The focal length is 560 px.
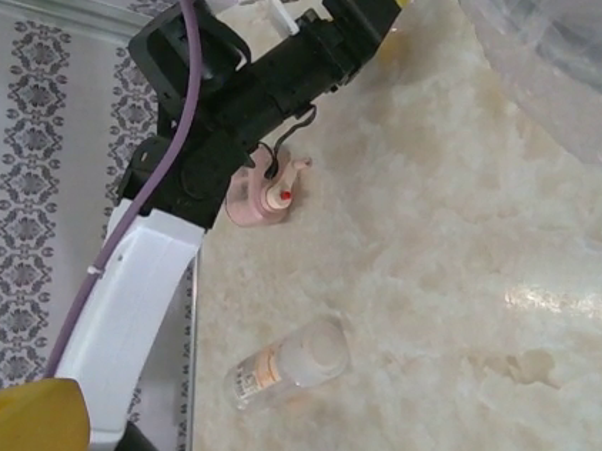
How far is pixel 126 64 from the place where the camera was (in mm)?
857

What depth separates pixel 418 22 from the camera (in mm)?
510

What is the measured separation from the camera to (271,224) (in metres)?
0.683

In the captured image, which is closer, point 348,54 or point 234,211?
point 348,54

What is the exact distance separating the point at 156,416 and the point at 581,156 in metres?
0.865

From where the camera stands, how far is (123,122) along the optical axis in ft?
2.804

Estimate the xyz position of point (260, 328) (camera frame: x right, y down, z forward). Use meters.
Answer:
(-0.047, 0.124, 0.691)

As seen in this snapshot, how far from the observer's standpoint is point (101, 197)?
0.837 m

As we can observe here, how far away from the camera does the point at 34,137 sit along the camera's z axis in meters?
0.783

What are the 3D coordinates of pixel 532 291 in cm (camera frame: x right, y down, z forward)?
(17.4, 5.0, 41.0)

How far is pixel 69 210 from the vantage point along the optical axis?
2.657 feet

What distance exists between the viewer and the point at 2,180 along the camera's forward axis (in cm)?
75.9

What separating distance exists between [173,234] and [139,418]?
0.530m

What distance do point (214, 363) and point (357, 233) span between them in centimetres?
32.0

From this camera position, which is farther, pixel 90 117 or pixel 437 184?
pixel 90 117

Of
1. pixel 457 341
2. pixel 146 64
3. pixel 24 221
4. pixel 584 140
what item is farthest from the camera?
pixel 24 221

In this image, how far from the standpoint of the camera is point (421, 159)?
0.501m

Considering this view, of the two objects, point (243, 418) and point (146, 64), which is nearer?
point (146, 64)

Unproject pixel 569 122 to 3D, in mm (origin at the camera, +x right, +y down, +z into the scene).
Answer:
(57, -22, 112)

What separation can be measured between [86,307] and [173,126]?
0.150 m

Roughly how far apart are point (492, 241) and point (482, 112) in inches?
4.26

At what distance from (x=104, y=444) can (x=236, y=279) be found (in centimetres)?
32.8

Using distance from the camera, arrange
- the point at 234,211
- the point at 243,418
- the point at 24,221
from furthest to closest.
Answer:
the point at 24,221 > the point at 243,418 > the point at 234,211
